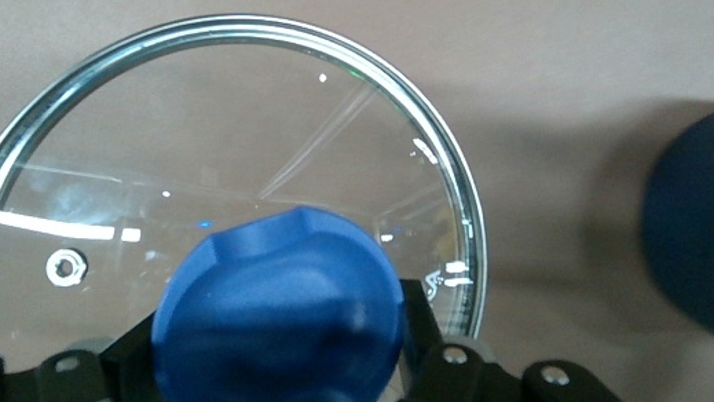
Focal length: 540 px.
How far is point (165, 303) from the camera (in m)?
0.121
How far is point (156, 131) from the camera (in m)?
0.319
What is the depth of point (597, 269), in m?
0.357
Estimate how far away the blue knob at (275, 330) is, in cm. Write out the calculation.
Actual size: about 5.9 cm
Opposite edges: (155, 367), (401, 292)
Apparent size = sqrt((401 - 155)^2 + (367 - 292)^2) = 257 px
Depth = focal length * actual size / apparent size = 540 * 5.9 / 257 = 12.4 cm
